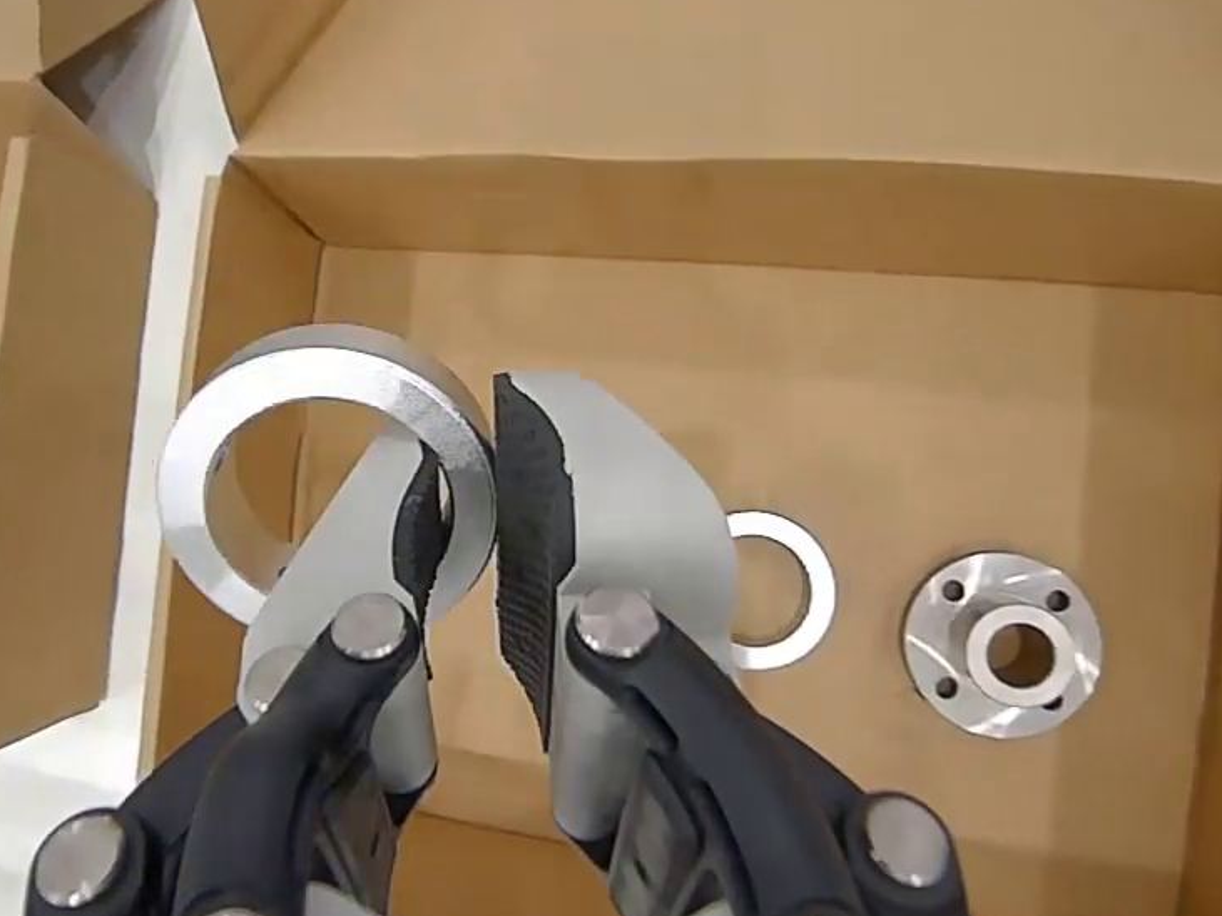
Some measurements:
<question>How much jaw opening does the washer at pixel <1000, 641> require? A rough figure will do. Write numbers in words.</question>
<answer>Fifty-eight millimetres</answer>
